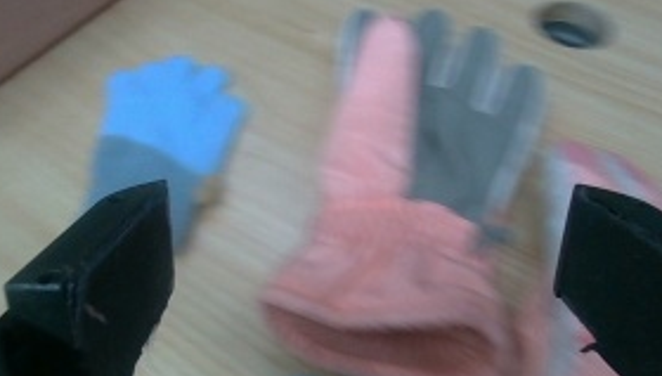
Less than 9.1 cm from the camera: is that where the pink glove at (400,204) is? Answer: no
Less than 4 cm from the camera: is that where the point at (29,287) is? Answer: no
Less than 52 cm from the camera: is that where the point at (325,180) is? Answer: yes
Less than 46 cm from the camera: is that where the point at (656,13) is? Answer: yes
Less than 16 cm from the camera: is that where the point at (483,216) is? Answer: no
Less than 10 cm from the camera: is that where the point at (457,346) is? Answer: no
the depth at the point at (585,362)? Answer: Depth: 18 cm.
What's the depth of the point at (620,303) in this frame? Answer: Depth: 8 cm.
